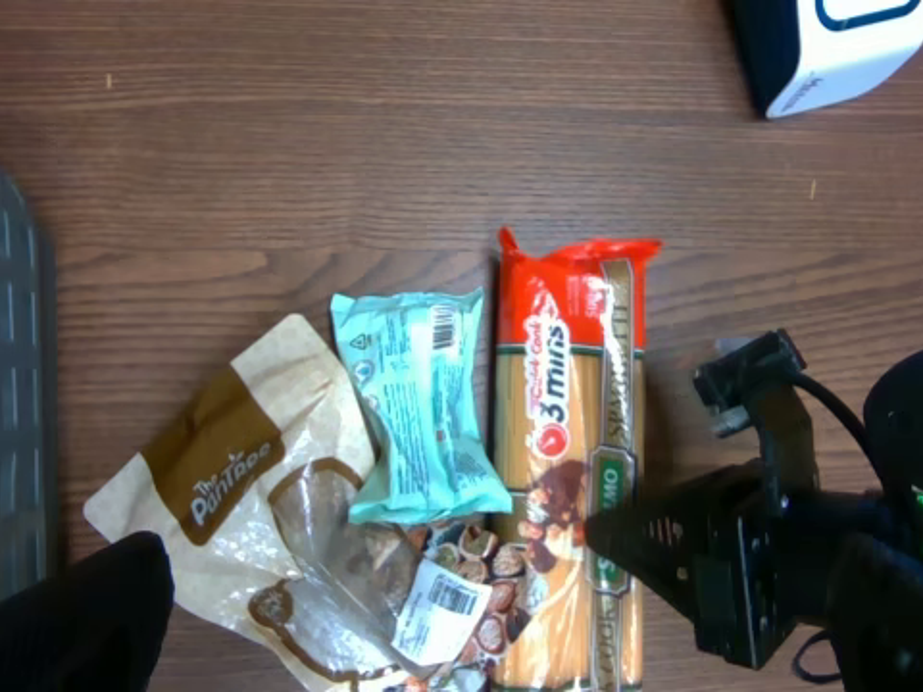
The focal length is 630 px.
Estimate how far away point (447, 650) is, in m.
0.308
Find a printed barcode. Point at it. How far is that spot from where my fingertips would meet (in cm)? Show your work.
Where the fingertips would meet: pixel (486, 569), depth ≈ 9.5 cm
Printed barcode: pixel (447, 594), depth ≈ 31.1 cm
Ahead = object depth - fingertip depth = 31.1 - 9.5 = 21.6 cm
Right of the fingertips ≈ -2.2 cm
Down from the fingertips ≈ 8.9 cm
Total distance = √(ahead² + right² + down²) = √(21.6² + (-2.2)² + 8.9²) = 23.5 cm
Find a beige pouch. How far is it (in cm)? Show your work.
Pixel: (239, 483)
Edges: (185, 408), (392, 620)
Size in pixels = √((392 - 185)² + (620 - 408)²) = 296 px
True size ≈ 15.5 cm
Depth = focal length · true size / size in pixels = 630 · 15.5 / 296 = 33.0 cm
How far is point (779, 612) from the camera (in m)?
0.256
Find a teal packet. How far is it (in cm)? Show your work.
Pixel: (404, 335)
Edges: (410, 293), (431, 519)
Size in pixels = √((431 - 410)² + (519 - 293)²) = 227 px
True size ≈ 12.4 cm
Depth = focal length · true size / size in pixels = 630 · 12.4 / 227 = 34.4 cm
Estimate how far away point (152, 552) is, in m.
0.090
